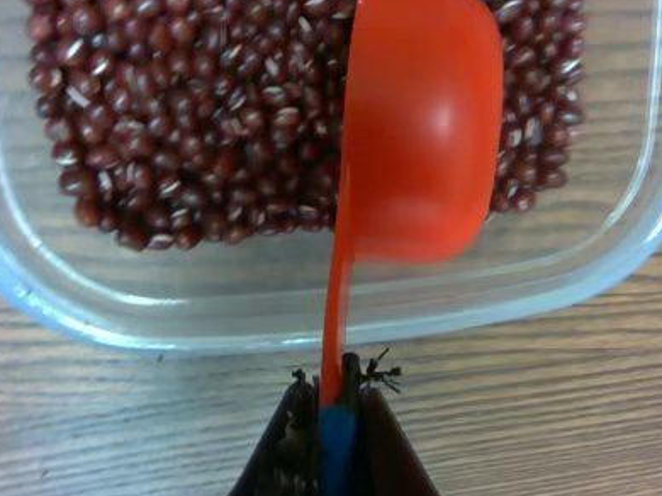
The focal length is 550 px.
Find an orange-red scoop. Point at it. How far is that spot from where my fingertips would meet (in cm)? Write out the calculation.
Where the fingertips would meet: pixel (349, 414), depth: about 9.5 cm
Orange-red scoop: pixel (425, 62), depth: about 10.6 cm
Ahead = object depth - fingertip depth = 10.6 - 9.5 = 1.1 cm
Right of the fingertips: about 1.5 cm
Down from the fingertips: about -6.4 cm
Total distance = sqrt(ahead^2 + right^2 + down^2) = sqrt(1.1^2 + 1.5^2 + (-6.4)^2) = 6.7 cm
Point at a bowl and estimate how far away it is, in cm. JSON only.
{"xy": [216, 298], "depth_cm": 18.7}
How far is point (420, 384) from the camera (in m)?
0.208
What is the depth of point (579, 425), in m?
0.225
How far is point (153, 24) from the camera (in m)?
0.127
